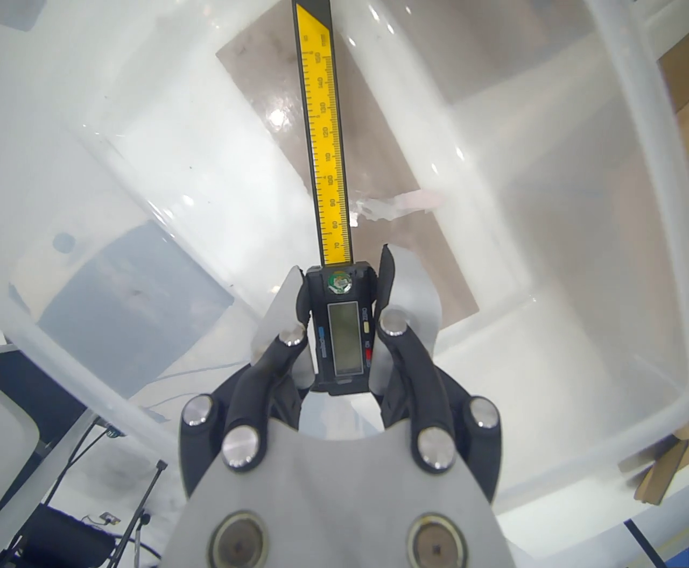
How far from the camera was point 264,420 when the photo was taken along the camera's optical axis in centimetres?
6.3

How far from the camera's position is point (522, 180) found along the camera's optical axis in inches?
5.90

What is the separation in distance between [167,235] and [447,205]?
6.99 inches

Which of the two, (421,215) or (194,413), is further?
(421,215)

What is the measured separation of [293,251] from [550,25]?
189 millimetres

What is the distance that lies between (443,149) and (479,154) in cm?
2.2

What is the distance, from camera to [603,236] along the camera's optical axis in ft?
0.529

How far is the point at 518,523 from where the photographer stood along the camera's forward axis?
0.967 feet

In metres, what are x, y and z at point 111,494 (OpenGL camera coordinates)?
(-1.384, -1.311, -1.357)

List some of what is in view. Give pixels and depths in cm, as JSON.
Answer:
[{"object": "digital caliper", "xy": [322, 135], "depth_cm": 10.7}]

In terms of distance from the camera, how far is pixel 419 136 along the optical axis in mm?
141

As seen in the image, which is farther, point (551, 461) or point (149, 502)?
point (149, 502)

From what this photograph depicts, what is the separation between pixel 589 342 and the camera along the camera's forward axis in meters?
0.193

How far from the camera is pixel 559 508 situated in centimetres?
28.5

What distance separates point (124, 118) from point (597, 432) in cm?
46.0

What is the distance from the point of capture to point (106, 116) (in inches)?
5.37

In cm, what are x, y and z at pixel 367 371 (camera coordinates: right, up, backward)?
(1.2, -4.8, -12.4)

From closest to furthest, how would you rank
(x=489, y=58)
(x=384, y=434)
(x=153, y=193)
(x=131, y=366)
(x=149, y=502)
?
(x=384, y=434) < (x=131, y=366) < (x=489, y=58) < (x=153, y=193) < (x=149, y=502)
